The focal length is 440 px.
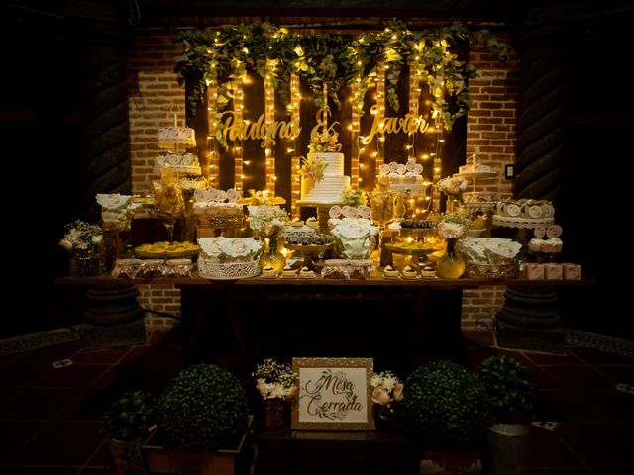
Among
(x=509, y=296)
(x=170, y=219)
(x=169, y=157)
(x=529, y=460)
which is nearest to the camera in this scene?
(x=529, y=460)

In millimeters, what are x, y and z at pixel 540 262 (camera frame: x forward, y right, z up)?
(3553, 1800, -204)

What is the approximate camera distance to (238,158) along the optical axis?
5922 mm

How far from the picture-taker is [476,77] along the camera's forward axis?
18.7 ft

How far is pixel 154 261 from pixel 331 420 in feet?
5.98

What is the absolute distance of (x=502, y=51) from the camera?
516 centimetres

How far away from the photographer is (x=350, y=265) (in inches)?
136

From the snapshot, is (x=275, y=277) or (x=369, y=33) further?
(x=369, y=33)

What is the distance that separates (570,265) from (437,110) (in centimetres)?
289

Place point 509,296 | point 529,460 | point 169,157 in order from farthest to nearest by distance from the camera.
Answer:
point 509,296 > point 169,157 > point 529,460

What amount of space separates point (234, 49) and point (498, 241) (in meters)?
3.76

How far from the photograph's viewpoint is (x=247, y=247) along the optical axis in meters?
3.41

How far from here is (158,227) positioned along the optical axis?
394 cm

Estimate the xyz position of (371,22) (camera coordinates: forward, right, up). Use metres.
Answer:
(5.66, 0.71, 2.76)

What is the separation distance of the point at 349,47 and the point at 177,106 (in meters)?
2.35

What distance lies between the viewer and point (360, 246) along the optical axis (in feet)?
11.5

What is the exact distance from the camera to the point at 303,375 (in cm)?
296

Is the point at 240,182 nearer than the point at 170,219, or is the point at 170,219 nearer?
the point at 170,219

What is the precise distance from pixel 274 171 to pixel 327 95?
123cm

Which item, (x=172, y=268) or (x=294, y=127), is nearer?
(x=172, y=268)

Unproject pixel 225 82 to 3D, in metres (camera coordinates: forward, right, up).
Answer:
(5.69, -1.18, 2.00)

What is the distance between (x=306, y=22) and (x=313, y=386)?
183 inches

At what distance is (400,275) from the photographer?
11.4 ft
